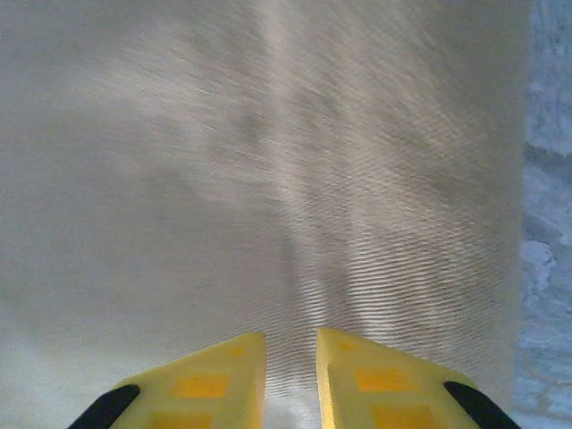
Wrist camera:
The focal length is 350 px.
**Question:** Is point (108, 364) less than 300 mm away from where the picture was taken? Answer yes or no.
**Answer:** yes

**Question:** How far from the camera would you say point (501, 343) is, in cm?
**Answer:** 11.7 cm.

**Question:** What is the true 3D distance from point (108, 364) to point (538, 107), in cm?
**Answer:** roughly 22.2 cm

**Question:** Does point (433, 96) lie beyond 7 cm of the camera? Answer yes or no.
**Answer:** yes

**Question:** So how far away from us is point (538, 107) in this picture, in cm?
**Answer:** I'd say 9.1 cm.

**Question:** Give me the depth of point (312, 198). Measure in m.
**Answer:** It's roughly 0.119 m from the lens.

